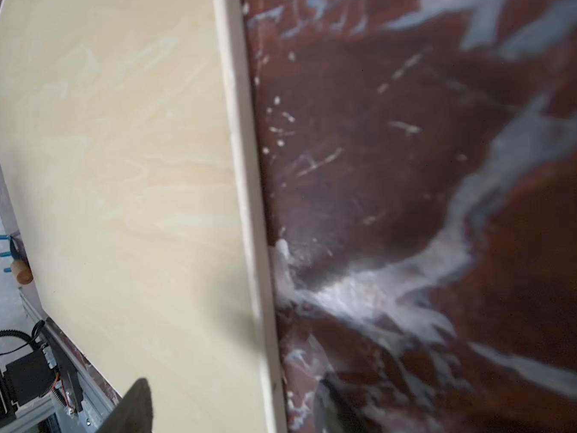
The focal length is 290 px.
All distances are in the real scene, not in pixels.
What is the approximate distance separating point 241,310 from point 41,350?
19.60 inches

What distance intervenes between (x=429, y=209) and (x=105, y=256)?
7.20 inches

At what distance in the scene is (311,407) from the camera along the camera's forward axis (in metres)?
0.100

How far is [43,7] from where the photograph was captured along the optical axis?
14.5cm

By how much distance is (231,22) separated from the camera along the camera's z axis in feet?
0.269

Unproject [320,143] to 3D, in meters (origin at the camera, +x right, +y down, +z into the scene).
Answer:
(0.007, -0.017, 0.079)

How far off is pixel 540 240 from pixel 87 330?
31.0 cm

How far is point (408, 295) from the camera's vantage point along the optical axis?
0.076 metres

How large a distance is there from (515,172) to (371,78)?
0.031 metres

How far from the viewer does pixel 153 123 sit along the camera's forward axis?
0.109 metres

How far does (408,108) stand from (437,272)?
0.034m

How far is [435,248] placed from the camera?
70mm

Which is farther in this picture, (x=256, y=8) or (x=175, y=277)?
(x=175, y=277)

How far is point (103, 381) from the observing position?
0.887ft

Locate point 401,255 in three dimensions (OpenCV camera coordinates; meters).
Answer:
(0.025, 0.009, 0.075)

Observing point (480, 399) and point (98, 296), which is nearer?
point (480, 399)

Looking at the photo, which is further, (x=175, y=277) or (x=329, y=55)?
(x=175, y=277)

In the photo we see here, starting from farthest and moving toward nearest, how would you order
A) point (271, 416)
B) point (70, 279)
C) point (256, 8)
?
point (70, 279) → point (271, 416) → point (256, 8)

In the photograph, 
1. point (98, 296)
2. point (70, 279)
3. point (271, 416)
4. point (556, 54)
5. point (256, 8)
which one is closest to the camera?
point (556, 54)

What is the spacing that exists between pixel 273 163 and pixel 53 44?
16.4cm

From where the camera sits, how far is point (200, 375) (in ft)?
0.430

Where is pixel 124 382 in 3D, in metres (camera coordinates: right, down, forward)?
(-0.130, 0.123, 0.205)

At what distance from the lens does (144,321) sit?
156mm
